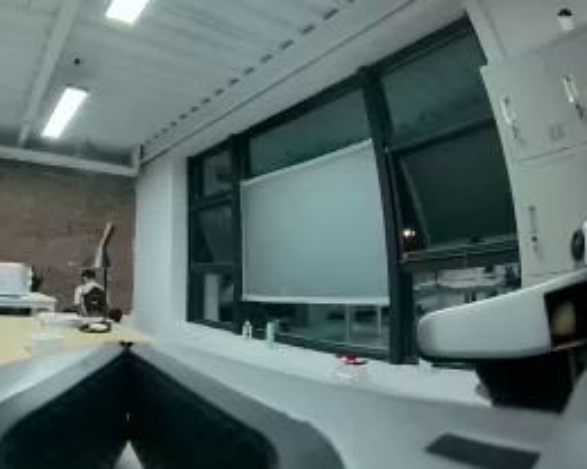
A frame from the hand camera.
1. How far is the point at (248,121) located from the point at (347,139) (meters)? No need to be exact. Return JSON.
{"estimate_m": 1.14}
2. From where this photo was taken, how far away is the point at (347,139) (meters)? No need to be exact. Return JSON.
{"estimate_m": 3.19}
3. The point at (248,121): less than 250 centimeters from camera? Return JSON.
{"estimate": false}
